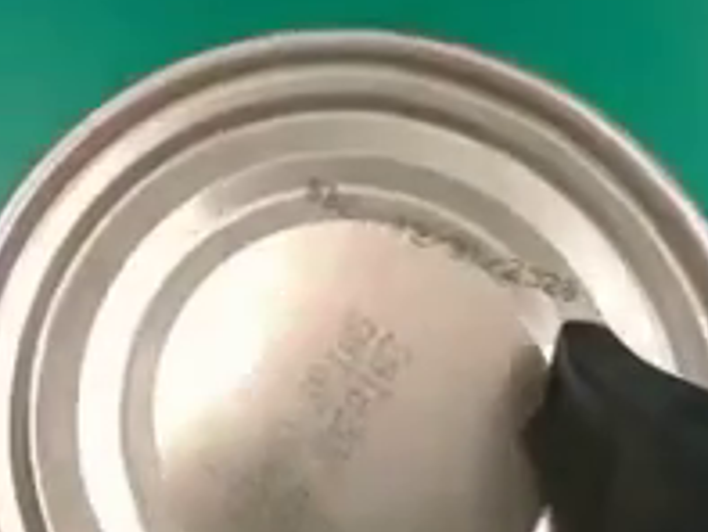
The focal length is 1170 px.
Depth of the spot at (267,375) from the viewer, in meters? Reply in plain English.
From where the picture was taken, the spot at (267,375) is about 0.100m away.
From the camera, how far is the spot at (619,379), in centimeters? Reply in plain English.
The spot at (619,379) sits 10.1cm from the camera.
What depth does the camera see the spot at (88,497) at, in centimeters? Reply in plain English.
The spot at (88,497) has a depth from the camera of 9.7cm.
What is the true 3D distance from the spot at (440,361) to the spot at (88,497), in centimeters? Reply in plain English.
The actual distance between the spot at (440,361) and the spot at (88,497) is close to 3.2cm.
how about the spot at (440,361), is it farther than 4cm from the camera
yes
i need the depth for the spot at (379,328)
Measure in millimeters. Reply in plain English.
The range from the camera to the spot at (379,328) is 102mm.
